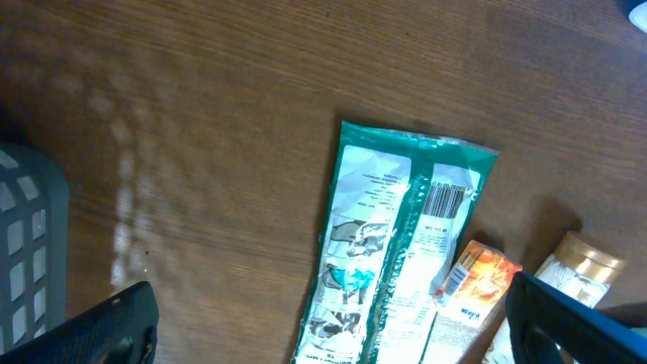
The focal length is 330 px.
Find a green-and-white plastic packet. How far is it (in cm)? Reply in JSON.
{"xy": [409, 176], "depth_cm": 28.1}
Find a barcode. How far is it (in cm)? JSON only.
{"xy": [446, 196], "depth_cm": 29.0}
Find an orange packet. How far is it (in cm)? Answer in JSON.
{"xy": [475, 286], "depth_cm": 29.8}
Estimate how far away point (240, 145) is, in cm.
28.7
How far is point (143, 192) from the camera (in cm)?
29.4
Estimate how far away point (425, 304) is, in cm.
32.4
